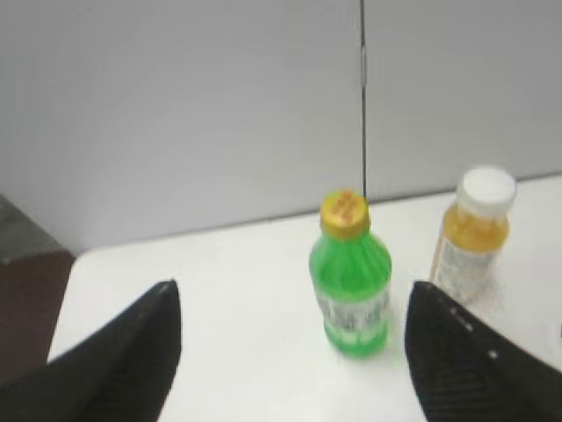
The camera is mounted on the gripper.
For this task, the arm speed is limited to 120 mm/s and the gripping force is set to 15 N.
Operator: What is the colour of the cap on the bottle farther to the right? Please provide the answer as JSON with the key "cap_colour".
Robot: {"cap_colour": "white"}
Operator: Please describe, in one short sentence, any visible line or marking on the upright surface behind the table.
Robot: A thin, dark vertical line runs down the otherwise plain surface.
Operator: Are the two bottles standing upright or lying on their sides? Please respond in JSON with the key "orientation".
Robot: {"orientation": "upright"}
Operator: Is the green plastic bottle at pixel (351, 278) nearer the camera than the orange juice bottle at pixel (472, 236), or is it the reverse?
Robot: Closer: the green plastic bottle
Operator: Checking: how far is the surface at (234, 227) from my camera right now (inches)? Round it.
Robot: 23 inches or so.
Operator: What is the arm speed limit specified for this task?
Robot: 120 mm/s
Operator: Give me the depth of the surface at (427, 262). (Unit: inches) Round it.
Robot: Roughly 20 inches from the viewpoint.
